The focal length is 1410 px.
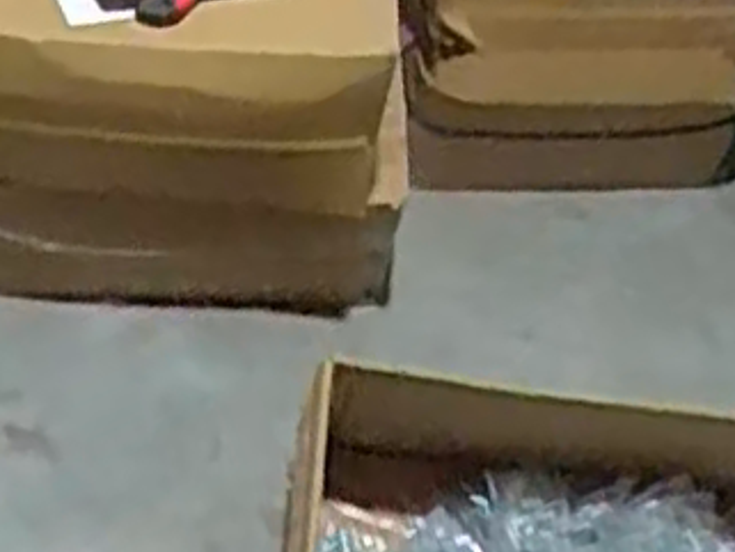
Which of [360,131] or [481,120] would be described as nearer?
[360,131]

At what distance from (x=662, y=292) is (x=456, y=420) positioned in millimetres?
443

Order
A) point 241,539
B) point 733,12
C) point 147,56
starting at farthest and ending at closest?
point 733,12, point 241,539, point 147,56

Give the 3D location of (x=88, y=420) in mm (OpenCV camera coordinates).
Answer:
(-276, 143, 1381)

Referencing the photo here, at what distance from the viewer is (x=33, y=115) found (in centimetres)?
120.2

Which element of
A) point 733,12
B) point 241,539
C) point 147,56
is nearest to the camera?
point 147,56

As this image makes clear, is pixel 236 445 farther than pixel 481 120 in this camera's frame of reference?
No

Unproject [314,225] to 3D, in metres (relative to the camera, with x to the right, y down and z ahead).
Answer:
(-0.051, -0.049, 1.364)

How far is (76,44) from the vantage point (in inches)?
46.32

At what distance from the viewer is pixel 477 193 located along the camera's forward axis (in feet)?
5.282

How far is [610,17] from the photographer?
1.466 m

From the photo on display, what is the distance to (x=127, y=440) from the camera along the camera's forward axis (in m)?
1.375

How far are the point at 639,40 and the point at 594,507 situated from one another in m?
0.495

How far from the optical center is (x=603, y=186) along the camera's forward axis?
1644 millimetres

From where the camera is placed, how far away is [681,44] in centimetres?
149.5

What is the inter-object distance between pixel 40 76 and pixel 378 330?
49.2cm

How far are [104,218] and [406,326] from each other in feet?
1.185

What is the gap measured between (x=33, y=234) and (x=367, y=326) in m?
0.367

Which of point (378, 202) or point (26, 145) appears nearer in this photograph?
point (26, 145)

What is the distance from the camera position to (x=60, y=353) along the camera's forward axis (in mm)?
1418

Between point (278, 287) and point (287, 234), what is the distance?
7.8 centimetres

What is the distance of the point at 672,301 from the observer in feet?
5.285

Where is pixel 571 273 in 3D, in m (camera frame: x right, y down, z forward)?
(0.223, -0.004, 1.590)
